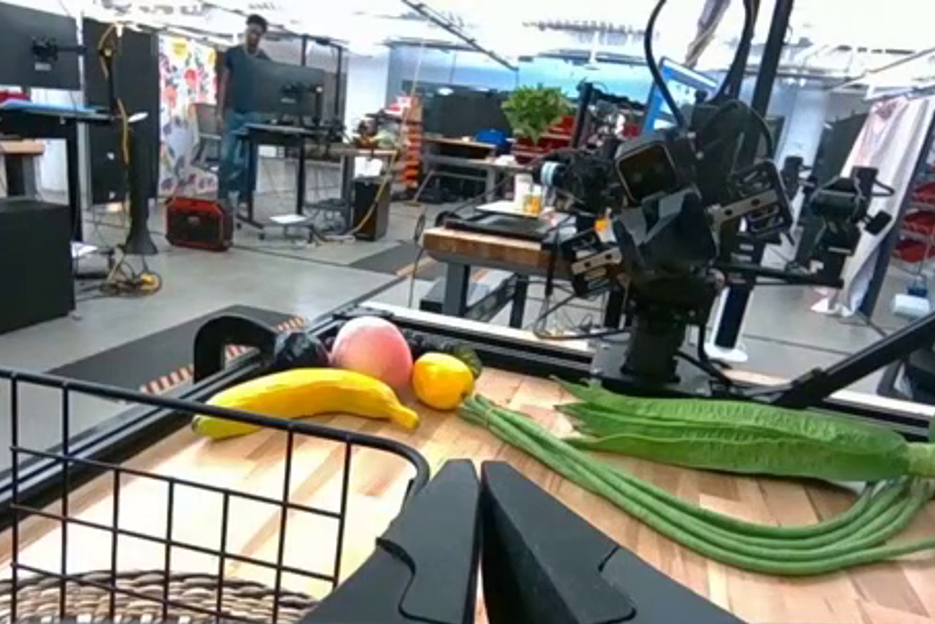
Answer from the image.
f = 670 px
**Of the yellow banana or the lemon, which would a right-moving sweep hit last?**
the lemon

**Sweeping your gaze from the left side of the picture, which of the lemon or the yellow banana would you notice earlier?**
the yellow banana

